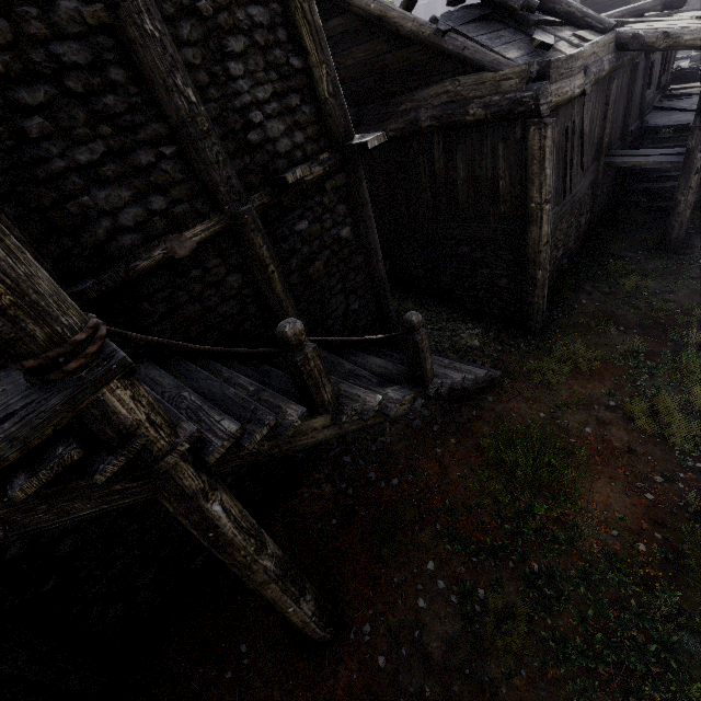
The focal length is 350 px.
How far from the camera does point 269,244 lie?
17.1ft

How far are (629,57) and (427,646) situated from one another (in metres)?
14.5

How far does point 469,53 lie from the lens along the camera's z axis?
670 cm

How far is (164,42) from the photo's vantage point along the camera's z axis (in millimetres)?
3736

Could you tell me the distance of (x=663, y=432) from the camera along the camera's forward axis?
20.3 ft

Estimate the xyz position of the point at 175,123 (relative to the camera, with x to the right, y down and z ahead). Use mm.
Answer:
(-2013, -2619, 4039)

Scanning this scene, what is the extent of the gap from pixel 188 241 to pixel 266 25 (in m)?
3.08

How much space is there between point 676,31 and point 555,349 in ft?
25.6

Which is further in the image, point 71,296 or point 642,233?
point 642,233

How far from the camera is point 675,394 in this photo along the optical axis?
22.3 feet

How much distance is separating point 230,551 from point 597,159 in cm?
1300

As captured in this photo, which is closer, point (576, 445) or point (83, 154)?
point (83, 154)

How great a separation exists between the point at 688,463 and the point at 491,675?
4481mm

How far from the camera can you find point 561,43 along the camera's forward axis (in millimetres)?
7637

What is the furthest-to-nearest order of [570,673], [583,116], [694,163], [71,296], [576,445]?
1. [694,163]
2. [583,116]
3. [576,445]
4. [570,673]
5. [71,296]

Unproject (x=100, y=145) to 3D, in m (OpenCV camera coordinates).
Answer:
(-2.62, -2.15, 3.67)

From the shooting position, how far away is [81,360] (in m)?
2.03

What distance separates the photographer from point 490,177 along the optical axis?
24.8 feet

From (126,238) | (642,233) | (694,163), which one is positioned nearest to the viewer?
(126,238)

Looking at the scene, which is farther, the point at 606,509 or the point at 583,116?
the point at 583,116

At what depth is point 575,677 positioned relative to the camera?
166 inches

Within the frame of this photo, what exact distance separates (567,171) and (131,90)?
8694 mm

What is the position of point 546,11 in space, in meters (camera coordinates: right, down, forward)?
(4.99, -8.64, 8.94)
